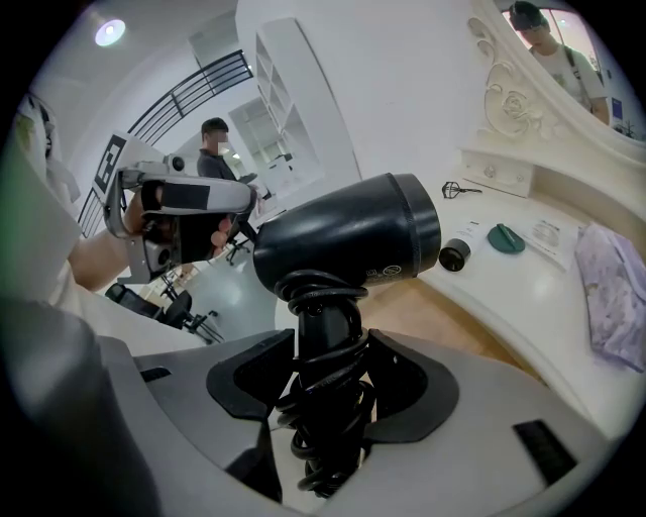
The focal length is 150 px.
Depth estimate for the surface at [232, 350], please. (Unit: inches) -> Roughly 2.6 inches.
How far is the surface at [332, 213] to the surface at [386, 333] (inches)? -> Estimated: 3.5 inches.
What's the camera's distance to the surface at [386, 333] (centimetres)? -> It's roughly 9.4 centimetres from the lens.
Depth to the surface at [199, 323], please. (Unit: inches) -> 52.0 inches, roughly.
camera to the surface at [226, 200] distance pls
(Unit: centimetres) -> It's roughly 10.8 centimetres from the lens.
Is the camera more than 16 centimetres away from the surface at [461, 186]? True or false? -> true
